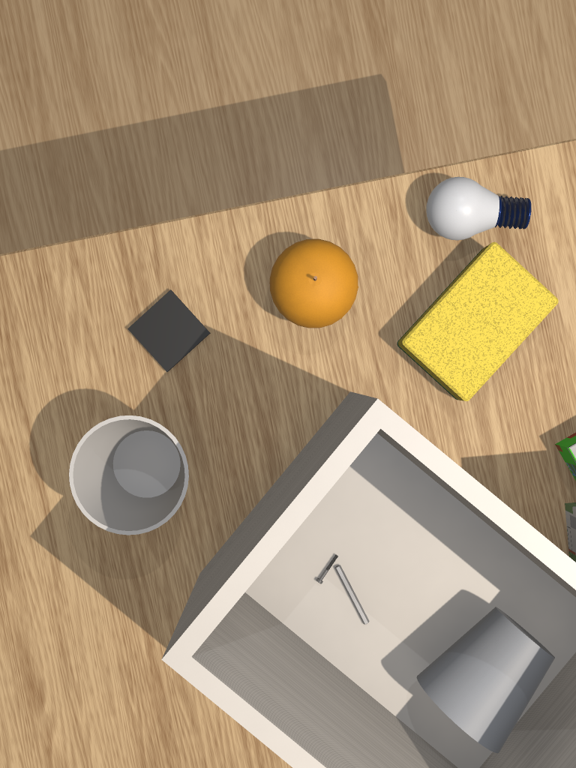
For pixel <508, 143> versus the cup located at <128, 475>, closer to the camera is the cup located at <128, 475>.
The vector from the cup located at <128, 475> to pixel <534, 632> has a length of 36.8 cm.
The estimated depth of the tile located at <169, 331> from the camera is 71.3 cm.
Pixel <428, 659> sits 71.9 cm from the camera.
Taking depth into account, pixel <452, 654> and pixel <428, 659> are 5.4 cm apart.
